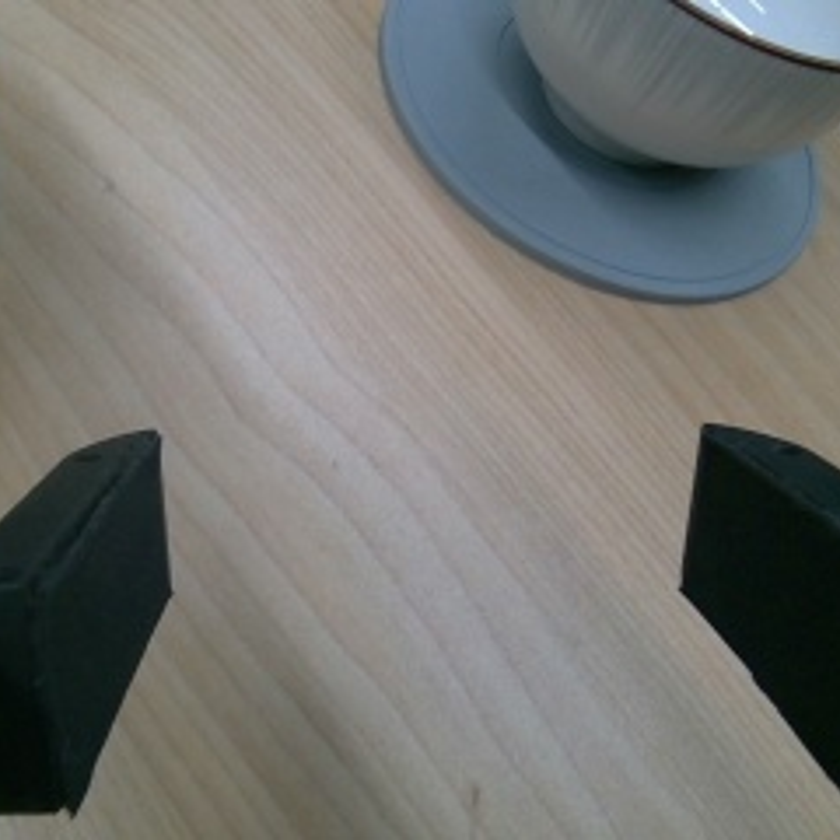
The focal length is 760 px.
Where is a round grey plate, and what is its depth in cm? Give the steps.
Location: (673, 236)
Edges: (383, 62), (788, 262)
Apparent size = √((788 - 383)² + (262 - 62)²) = 452 px
True size ≈ 14.0 cm
Distance from the camera = focal length × true size / apparent size = 760 × 14.0 / 452 = 23.5 cm
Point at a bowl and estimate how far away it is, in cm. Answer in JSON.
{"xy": [691, 82], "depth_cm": 18.3}
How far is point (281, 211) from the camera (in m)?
0.202
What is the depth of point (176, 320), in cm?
18.1
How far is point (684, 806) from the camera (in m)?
0.163
